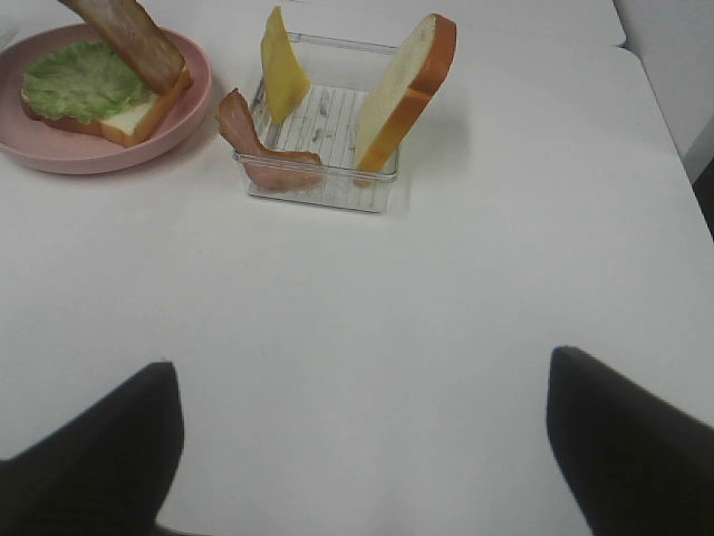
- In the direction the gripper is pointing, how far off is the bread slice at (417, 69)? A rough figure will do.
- 34 centimeters.
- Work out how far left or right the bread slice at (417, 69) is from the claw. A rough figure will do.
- 5 centimeters to the right.
